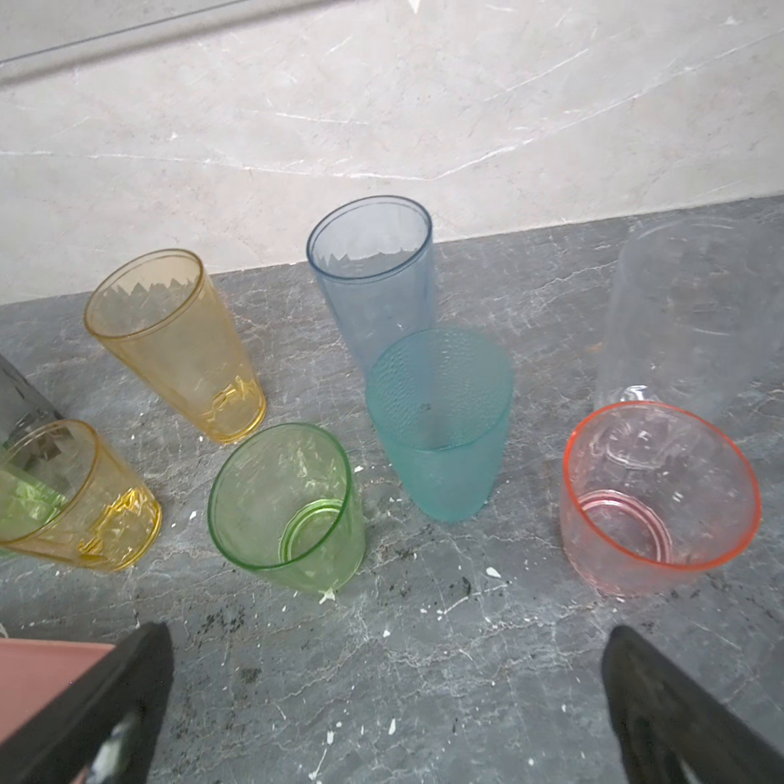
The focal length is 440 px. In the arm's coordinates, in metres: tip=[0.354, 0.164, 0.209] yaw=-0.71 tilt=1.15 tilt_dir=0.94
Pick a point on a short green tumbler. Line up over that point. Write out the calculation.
Short green tumbler: pixel (289, 458)
Going straight down, the gripper lands at: (446, 720)
Offset right in the image ≈ -0.085 m
Offset up in the image ≈ 0.130 m
Image right, in the arm's axes = (cos(yaw), sin(yaw)) = (cos(-0.71), sin(-0.71)) = (0.758, -0.652)
Image up, in the arm's axes = (-sin(yaw), cos(yaw)) = (0.652, 0.758)
Move = offset right · image right + offset up · image up = -0.085 · (0.758, -0.652) + 0.130 · (0.652, 0.758) = (0.020, 0.154) m
New position = tip + move = (0.354, 0.164) + (0.020, 0.154) = (0.374, 0.318) m
Distance to move = √(0.020² + 0.154²) = 0.155 m
Lined up already (within 0.02 m)? 0.155 ≥ 0.02, so no
